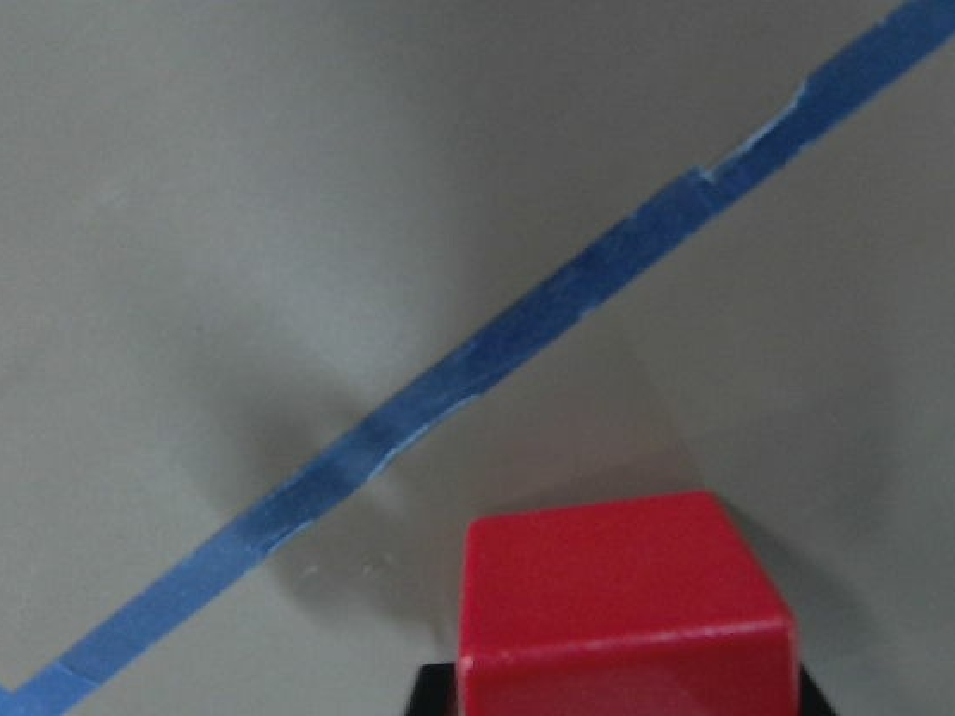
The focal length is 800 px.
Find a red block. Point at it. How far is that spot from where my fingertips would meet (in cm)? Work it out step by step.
Where the fingertips would meet: at (606, 702), depth ≈ 16.0 cm
Red block: at (630, 672), depth ≈ 11.2 cm
Ahead = object depth - fingertip depth = 11.2 - 16.0 = -4.8 cm
Right of the fingertips ≈ 0.0 cm
Down from the fingertips ≈ -2.2 cm
Distance = √(ahead² + right² + down²) = √((-4.8)² + 0.0² + (-2.2)²) = 5.3 cm
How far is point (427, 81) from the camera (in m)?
0.134
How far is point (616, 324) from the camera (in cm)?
14.8
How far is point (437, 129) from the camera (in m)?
0.136
